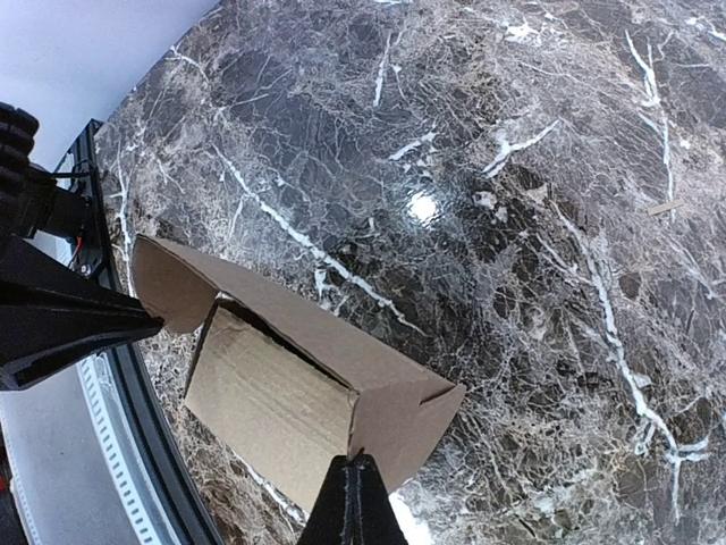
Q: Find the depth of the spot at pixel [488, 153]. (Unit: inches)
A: 10.0in
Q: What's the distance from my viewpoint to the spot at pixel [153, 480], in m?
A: 0.310m
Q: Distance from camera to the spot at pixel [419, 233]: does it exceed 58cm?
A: nope
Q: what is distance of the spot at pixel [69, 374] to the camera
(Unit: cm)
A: 39.6cm
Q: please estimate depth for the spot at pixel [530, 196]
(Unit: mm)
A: 237mm
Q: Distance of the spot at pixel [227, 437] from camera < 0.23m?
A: yep
